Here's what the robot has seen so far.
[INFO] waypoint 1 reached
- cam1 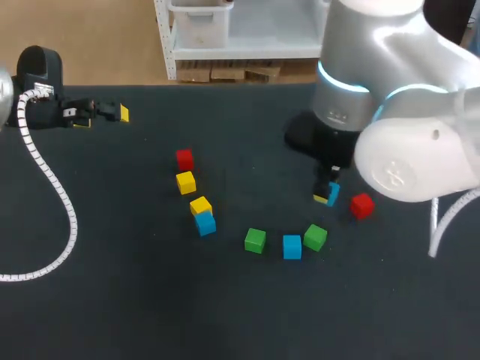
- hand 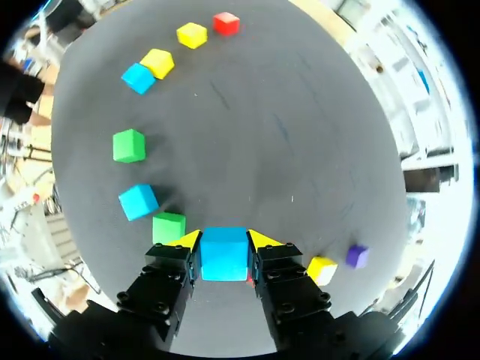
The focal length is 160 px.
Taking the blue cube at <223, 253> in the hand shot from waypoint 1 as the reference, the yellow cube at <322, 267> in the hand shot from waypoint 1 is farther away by 6.7 cm.
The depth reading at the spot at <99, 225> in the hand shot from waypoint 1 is 16.4 cm.
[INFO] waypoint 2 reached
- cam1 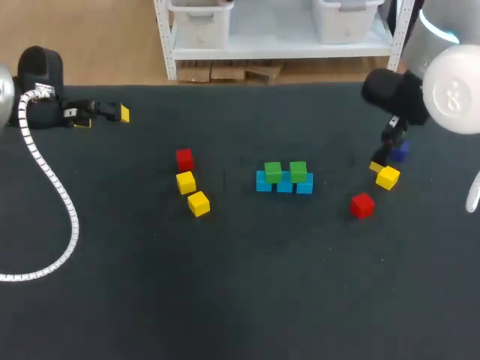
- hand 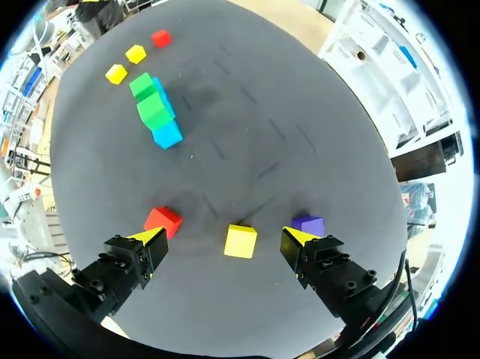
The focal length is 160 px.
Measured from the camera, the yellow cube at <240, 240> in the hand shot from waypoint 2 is 15.5 cm away.
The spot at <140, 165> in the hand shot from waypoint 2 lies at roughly 20.0 cm from the camera.
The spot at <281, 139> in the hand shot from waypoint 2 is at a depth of 20.2 cm.
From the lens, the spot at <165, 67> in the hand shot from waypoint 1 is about 16.5 cm away.
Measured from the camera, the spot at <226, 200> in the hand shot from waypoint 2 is 19.2 cm away.
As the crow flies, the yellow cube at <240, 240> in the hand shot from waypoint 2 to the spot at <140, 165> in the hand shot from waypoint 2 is 16.8 cm.
